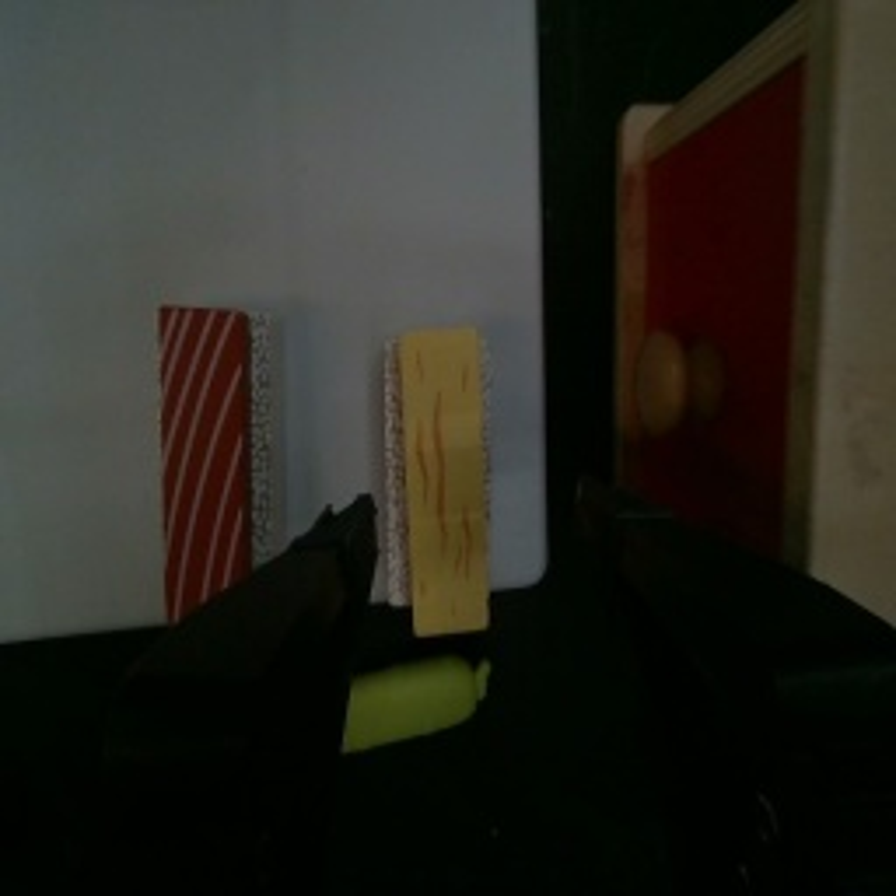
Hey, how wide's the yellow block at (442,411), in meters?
Somewhere near 0.026 m.

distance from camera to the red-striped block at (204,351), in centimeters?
The depth is 17.2 cm.

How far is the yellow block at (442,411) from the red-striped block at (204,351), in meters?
Just about 0.076 m.

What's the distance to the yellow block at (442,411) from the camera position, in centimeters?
Depth: 18.2 cm.

